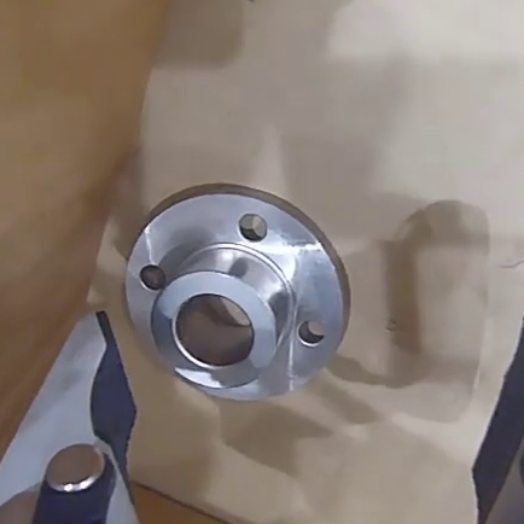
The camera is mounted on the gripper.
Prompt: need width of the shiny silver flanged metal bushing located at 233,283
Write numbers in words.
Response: Fifty-six millimetres

